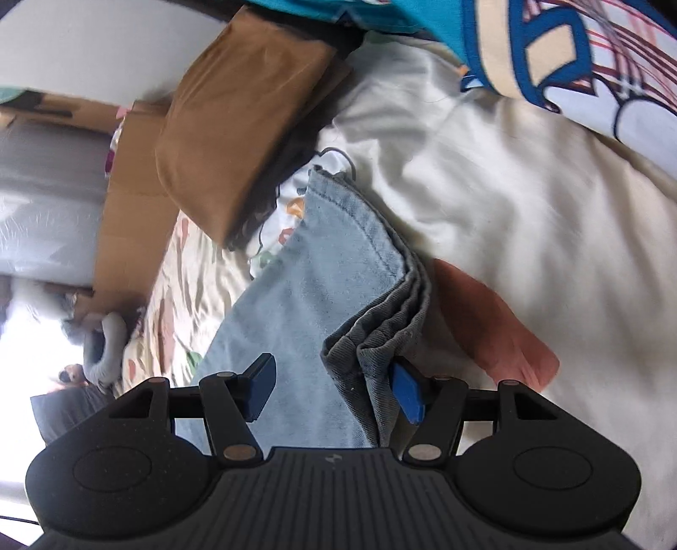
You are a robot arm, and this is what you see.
1. how much further back is pixel column 393, row 61 compared to pixel column 503, row 126
Use a full sentence.
Subtracting the depth of pixel column 503, row 126 from that of pixel column 393, row 61 gives 4.0 inches.
2. I want to know how far the jeans near column 295, row 305 is from the camera. Use a full sentence.
The z-distance from the camera to the jeans near column 295, row 305 is 11.8 inches.
3. Looking at this photo, what's the depth of the brown cushion near column 237, row 140? Use a full sentence.
The brown cushion near column 237, row 140 appears at a camera distance of 12.2 inches.
4. Quick sanity check: the cream quilt near column 528, row 203 more than 4 inches out from the camera?
Yes.
5. Work out how far pixel column 607, row 298 is from the camera's viewpoint. Use a full sentence.
The z-distance from the camera to pixel column 607, row 298 is 4.3 inches.
6. So how far away from us is pixel column 561, row 472 in this picture? Use a full sentence.
From the viewpoint of this photo, pixel column 561, row 472 is 1.7 inches away.
7. Is the separation between pixel column 486, row 114 and the camera under 8.6 inches?
Yes.
